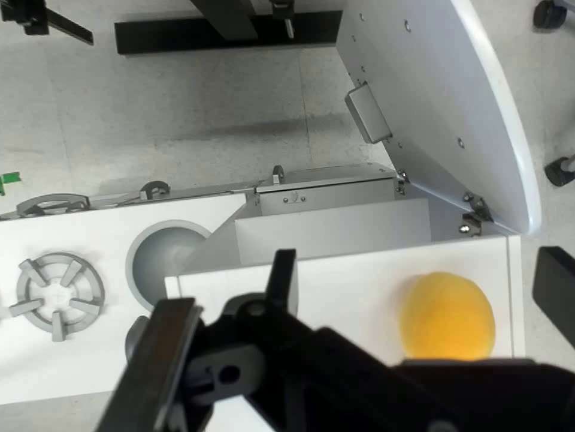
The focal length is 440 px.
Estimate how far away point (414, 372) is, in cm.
9.3
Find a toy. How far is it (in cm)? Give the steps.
Location: (447, 314)
Edges: (398, 315), (493, 315)
Span in the image = 493 - 398 = 95 px
Physical span ≈ 6.1 cm
Depth = focal length × physical span / span in the image = 440 × 6.1 / 95 = 28.3 cm
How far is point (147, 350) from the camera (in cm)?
9.7
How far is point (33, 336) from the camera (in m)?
0.710
